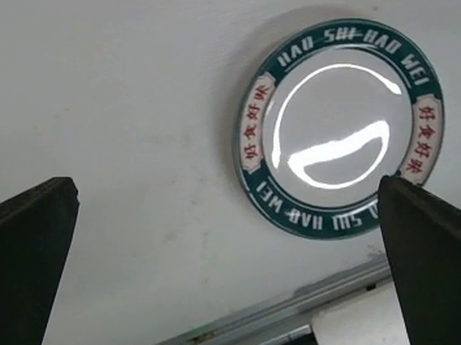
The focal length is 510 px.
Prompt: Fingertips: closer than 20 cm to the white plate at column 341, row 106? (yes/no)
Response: no

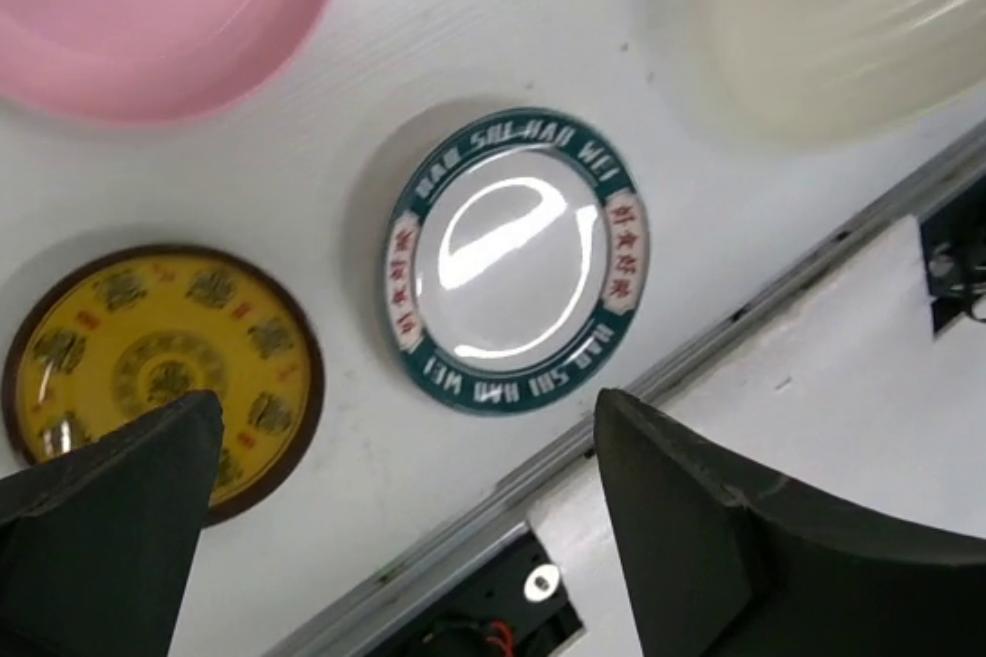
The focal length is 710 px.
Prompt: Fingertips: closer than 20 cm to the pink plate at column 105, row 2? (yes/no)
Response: no

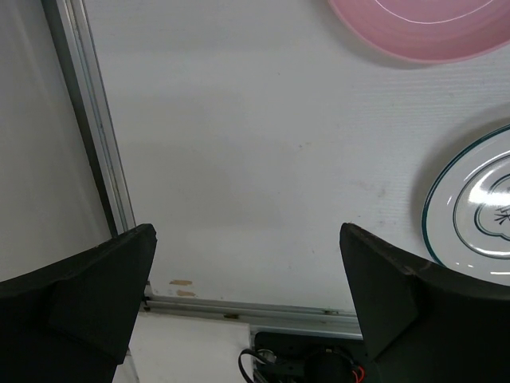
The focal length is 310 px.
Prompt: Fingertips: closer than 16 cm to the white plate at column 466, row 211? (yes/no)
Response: no

